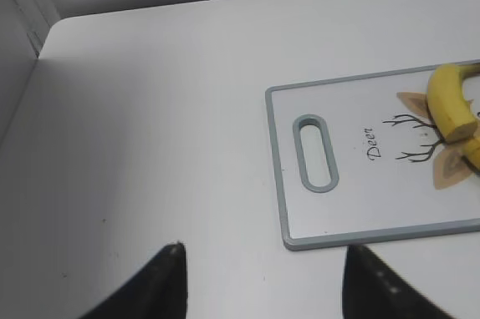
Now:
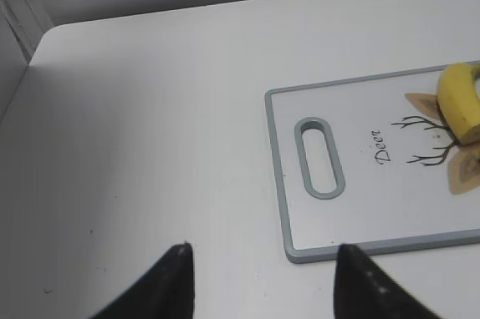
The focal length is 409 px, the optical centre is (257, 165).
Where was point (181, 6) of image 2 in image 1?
[183, 0]
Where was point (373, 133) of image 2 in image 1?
[366, 130]
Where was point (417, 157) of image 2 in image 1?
[405, 154]
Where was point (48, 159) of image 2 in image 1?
[62, 152]
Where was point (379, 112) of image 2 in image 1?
[372, 110]
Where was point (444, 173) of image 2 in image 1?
[429, 169]
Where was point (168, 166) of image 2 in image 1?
[175, 159]
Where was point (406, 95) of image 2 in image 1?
[398, 94]
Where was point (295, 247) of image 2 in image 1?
[292, 236]
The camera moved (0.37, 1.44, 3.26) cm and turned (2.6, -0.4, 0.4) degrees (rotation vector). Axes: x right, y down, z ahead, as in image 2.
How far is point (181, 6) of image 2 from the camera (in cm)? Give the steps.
Match in image 1: (183, 0)
Lens distortion: small
Corrected for the turn = (183, 0) rotated by (-2.6, 0.4, -0.4) degrees = (186, 22)
Parallax in y = 22 − 6 = 16 px
Pixels from centre = 22 − 165 = -143 px
Depth = (focal length × move down − pixels from centre × move ahead) ÷ parallax = (409 × 1.44 − (-143) × 3.26) ÷ 16 = (588.96 − (-466.18)) ÷ 16 = 1055.14 ÷ 16 = 65.9 cm
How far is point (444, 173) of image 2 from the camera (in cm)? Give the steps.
Match in image 1: (429, 169)
Lens distortion: small
Corrected for the turn = (429, 169) rotated by (-2.6, 0.4, -0.4) degrees = (433, 186)
Parallax in y = 186 − 173 = 13 px
Pixels from centre = 186 − 165 = 21 px
Depth = (focal length × move down − pixels from centre × move ahead) ÷ parallax = (409 × 1.44 − 21 × 3.26) ÷ 13 = (588.96 − 68.46) ÷ 13 = 520.5 ÷ 13 = 40.0 cm
